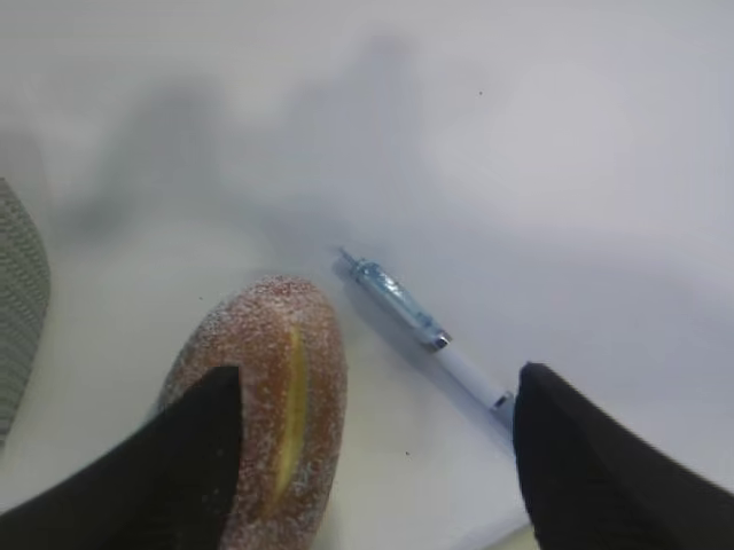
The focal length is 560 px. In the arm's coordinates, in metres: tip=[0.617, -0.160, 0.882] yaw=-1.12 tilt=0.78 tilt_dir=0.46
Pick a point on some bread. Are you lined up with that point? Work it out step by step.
Bread: at (280, 367)
Going straight down, the gripper lands at: (375, 450)
Gap right in the picture ≈ -0.030 m
Gap up in the picture ≈ 0.020 m
Picture right, in the arm's axes = (cos(yaw), sin(yaw)) = (cos(-1.12), sin(-1.12)) = (0.436, -0.900)
Picture up, in the arm's axes = (-sin(yaw), cos(yaw)) = (0.900, 0.436)
Move = gap right × picture right + gap up × picture up = -0.030 × (0.436, -0.900) + 0.020 × (0.900, 0.436) = (0.005, 0.036) m
New position = tip + move = (0.617, -0.160) + (0.005, 0.036) = (0.622, -0.124) m
Length of the move = √(0.005² + 0.036²) = 0.036 m
Lined up (within 0.02 m)? 0.036 ≥ 0.02, so no
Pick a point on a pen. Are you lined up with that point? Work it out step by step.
Pen: at (415, 319)
Going straight down, the gripper lands at: (375, 450)
Gap right in the picture ≈ 0.017 m
Gap up in the picture ≈ 0.053 m
Picture right, in the arm's axes = (cos(yaw), sin(yaw)) = (cos(-1.12), sin(-1.12)) = (0.436, -0.900)
Picture up, in the arm's axes = (-sin(yaw), cos(yaw)) = (0.900, 0.436)
Move = gap right × picture right + gap up × picture up = 0.017 × (0.436, -0.900) + 0.053 × (0.900, 0.436) = (0.055, 0.008) m
New position = tip + move = (0.617, -0.160) + (0.055, 0.008) = (0.672, -0.152) m
Length of the move = √(0.055² + 0.008²) = 0.056 m
Lined up (within 0.02 m)? 0.056 ≥ 0.02, so no
